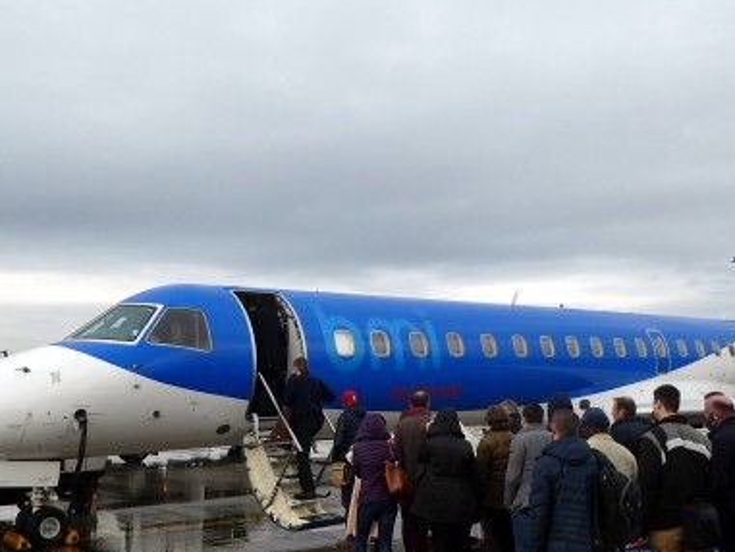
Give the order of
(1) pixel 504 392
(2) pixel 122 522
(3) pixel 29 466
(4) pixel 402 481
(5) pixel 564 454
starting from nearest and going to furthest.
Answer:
(5) pixel 564 454 < (4) pixel 402 481 < (3) pixel 29 466 < (2) pixel 122 522 < (1) pixel 504 392

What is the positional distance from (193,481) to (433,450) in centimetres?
1057

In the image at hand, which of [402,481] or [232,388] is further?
[232,388]

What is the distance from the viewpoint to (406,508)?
26.2 feet

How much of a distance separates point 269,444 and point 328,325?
2718mm

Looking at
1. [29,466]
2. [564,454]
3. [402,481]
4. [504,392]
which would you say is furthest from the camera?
[504,392]

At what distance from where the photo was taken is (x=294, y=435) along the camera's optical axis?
1079 cm

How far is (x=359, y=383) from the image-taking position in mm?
13243

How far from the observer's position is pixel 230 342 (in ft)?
38.8

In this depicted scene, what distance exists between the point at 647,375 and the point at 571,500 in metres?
13.4

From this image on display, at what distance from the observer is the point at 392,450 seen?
7.94 meters

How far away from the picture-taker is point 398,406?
1383cm

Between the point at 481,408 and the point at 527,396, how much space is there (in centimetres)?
119

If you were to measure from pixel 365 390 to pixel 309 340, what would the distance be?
4.16 ft

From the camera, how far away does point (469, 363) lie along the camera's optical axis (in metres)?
14.8

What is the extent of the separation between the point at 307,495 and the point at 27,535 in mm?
3265

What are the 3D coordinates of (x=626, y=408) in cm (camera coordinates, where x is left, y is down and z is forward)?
(-228, 117, 738)

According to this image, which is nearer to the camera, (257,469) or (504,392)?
(257,469)

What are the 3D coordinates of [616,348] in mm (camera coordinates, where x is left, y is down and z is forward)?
(-5221, 1534, 17612)

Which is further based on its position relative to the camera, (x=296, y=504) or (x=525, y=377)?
(x=525, y=377)

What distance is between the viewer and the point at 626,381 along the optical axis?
17635mm

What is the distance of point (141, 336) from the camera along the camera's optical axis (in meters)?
11.0

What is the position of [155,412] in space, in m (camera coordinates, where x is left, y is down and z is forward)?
(2.74, 1.77, 10.89)
